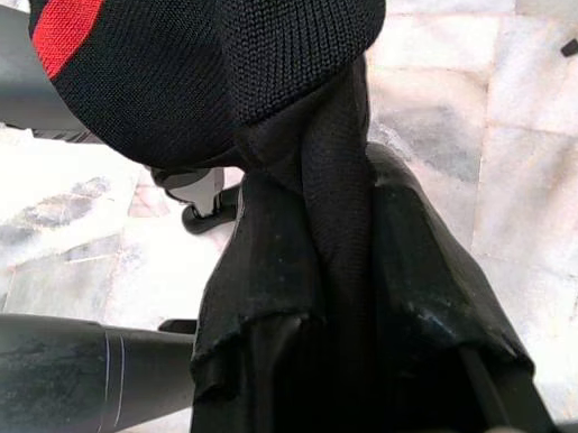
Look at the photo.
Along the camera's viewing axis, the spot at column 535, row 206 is 0.742 m out.
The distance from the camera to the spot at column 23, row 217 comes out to 1.018 m.
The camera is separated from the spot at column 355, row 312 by 0.062 m.
